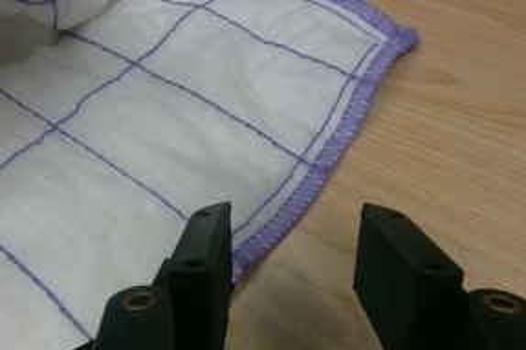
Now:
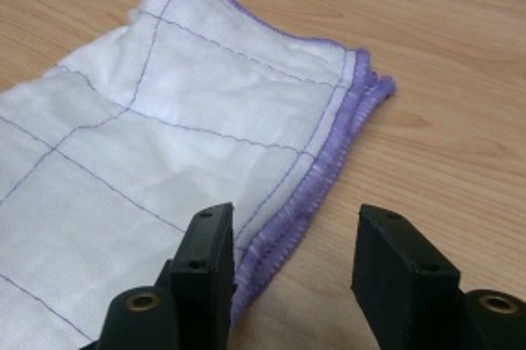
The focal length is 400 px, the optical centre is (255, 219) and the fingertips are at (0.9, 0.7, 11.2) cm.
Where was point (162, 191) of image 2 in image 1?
[166, 172]
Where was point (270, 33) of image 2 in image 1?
out of view
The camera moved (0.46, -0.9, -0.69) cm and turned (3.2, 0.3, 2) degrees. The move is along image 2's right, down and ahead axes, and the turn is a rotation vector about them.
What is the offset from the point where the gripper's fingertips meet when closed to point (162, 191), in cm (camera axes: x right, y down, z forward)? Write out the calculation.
In image 1: (166, 172)
Lens distortion: small
Without the rotation = (166, 172) rotated by (-3.2, -0.3, -2) degrees = (163, 198)
Shift in y = 198 - 191 = 7 px, too small to triangulate
Estimated depth ≈ 16.0 cm
Right of the camera = (x - centre x) · depth / focal length = (162 - 255) · 16.0 / 400 = -3.7 cm
Down from the camera = (y - centre y) · depth / focal length = (191 - 219) · 16.0 / 400 = -1.1 cm
From the fingertips = (right, down, depth) - fingertips = (-3.7, -1.1, 16.0) - (0.9, 0.7, 11.2) = (-4.6, -1.8, 4.8) cm
Between the fingers? no
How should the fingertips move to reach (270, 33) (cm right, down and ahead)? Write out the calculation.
In image 1: out of view, so can't triangulate
Estimated depth ≈ 19.9 cm
Right of the camera = (x - centre x) · depth / focal length = (270 - 255) · 19.9 / 400 = 0.7 cm
Down from the camera = (y - centre y) · depth / focal length = (33 - 219) · 19.9 / 400 = -9.3 cm
From the fingertips = (right, down, depth) - fingertips = (0.7, -9.3, 19.9) - (0.9, 0.7, 11.2) = (-0.2, -10.0, 8.7) cm
Between the fingers? no
